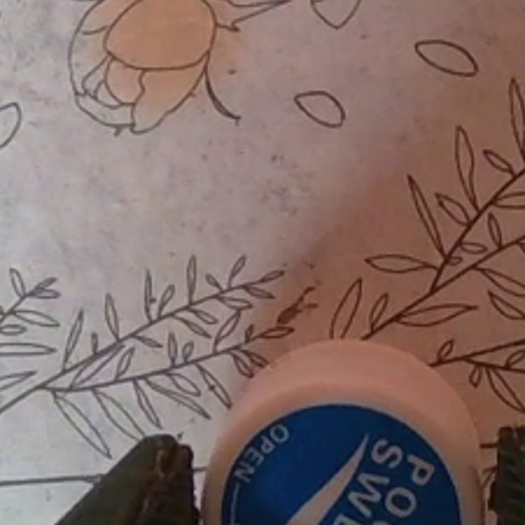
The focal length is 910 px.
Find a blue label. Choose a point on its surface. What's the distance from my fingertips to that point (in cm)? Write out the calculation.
Where the fingertips would meet: pixel (346, 478), depth ≈ 9.6 cm
Blue label: pixel (341, 521), depth ≈ 9.3 cm
Forward = object depth - fingertip depth = 9.3 - 9.6 = -0.3 cm
Right of the fingertips ≈ -0.1 cm
Down from the fingertips ≈ 0.3 cm
Distance = sqrt(forward^2 + right^2 + down^2) = sqrt((-0.3)^2 + (-0.1)^2 + 0.3^2) = 0.4 cm
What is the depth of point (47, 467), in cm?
11.0
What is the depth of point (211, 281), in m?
0.107
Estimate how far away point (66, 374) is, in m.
0.109
